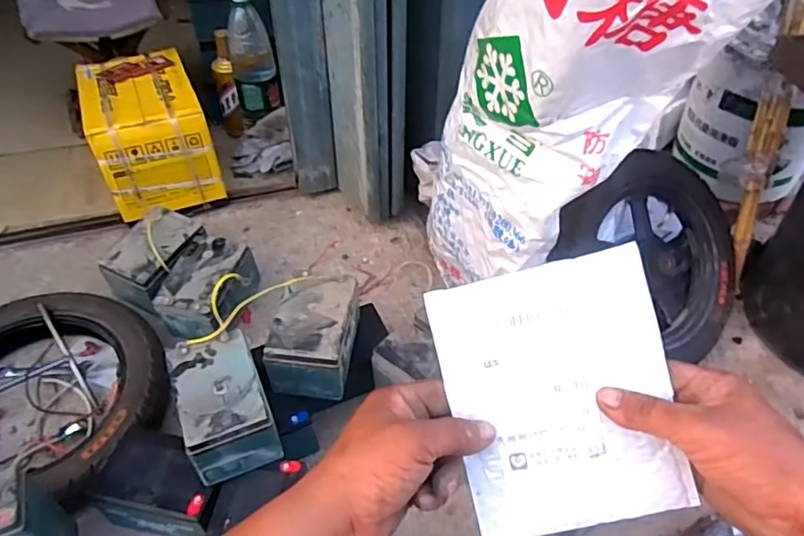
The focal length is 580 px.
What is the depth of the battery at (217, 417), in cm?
72.9
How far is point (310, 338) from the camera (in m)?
0.765
